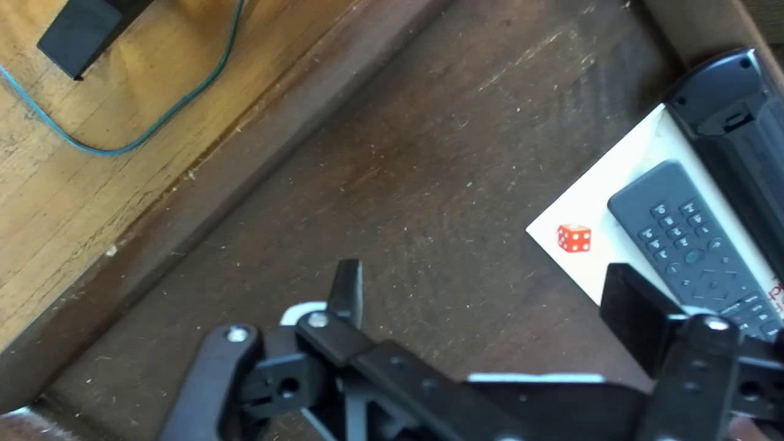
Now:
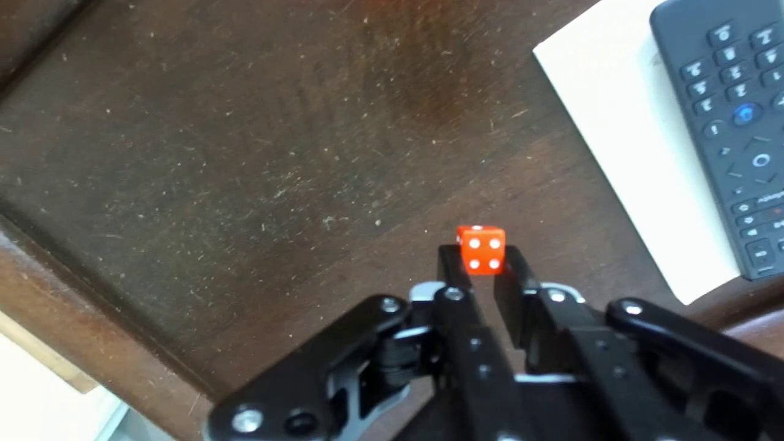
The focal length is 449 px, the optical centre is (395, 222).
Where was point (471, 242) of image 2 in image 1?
hidden
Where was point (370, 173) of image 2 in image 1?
[419, 338]
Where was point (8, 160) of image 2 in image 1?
[106, 383]
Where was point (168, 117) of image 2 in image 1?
[250, 324]
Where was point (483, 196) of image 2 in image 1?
[513, 341]
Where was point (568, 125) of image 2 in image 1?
[568, 277]
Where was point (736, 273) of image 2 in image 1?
hidden
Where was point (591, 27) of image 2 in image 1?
[571, 209]
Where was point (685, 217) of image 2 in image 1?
hidden
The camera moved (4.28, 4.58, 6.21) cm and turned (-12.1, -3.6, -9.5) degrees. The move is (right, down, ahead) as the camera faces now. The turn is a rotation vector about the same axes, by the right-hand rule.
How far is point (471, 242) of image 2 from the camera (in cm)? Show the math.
Match in image 1: hidden, so can't triangulate
Estimated depth ≈ 16.1 cm
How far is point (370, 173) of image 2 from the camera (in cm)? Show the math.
Match in image 1: (419, 338)
Lens distortion: small
Without the rotation = (419, 338) rotated by (12.1, 3.6, 9.5) degrees = (435, 246)
Shift in y = 246 - 173 = 73 px
Pixels from centre = 246 - 222 = 24 px
Depth = (focal length * move down - pixels from centre * move ahead) / shift = (449 * 4.58 - 24 * 6.21) / 73 = (2056.42 - 149.04) / 73 = 1907.38 / 73 = 26.1 cm
